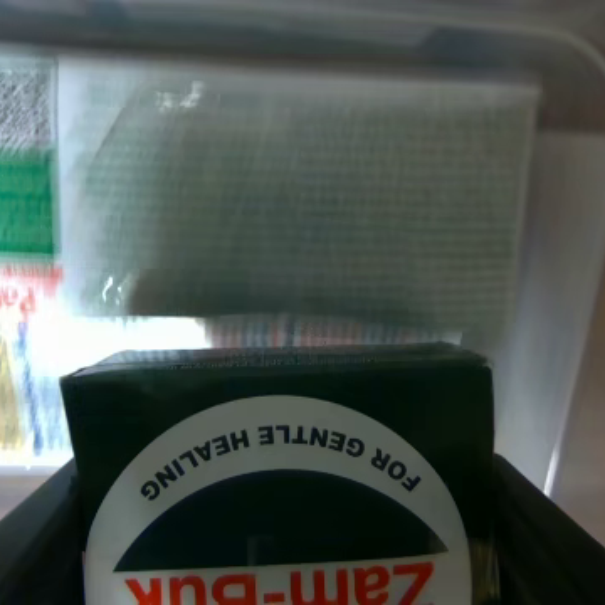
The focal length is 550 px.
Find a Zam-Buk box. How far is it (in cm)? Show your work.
Pixel: (286, 454)
Edge pixels: (78, 482), (491, 474)
Size in the image = sqrt((491 - 78)**2 + (482 - 474)**2) = 413 px
Real size ~ 5.6 cm
Depth = focal length * real size / size in the image = 550 * 5.6 / 413 = 7.5 cm
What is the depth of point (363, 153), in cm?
15.3
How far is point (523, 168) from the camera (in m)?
0.156
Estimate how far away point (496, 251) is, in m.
0.164
